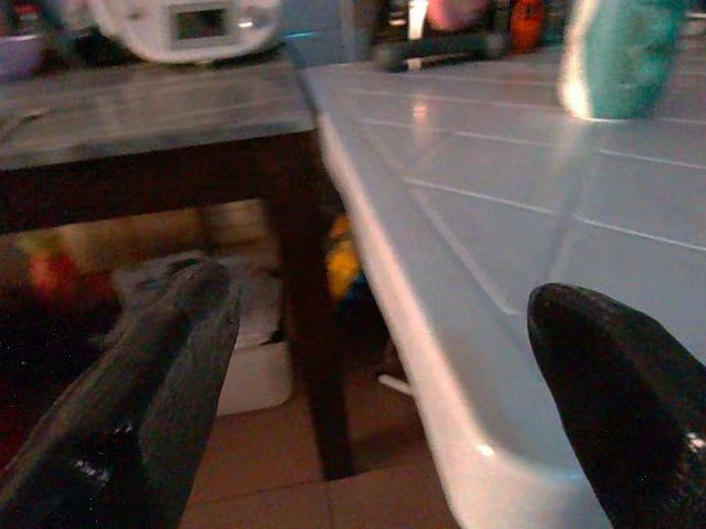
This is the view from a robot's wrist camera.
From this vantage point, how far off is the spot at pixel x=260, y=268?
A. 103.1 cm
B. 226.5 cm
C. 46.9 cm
A
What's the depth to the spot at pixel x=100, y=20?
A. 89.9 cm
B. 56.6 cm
A
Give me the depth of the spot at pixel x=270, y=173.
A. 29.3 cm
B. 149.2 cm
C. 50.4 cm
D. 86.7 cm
C
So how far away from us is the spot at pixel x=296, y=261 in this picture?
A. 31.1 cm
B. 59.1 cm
B
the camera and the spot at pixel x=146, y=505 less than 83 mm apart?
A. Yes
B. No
A
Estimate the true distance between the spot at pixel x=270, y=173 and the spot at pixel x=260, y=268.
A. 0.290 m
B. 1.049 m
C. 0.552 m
C
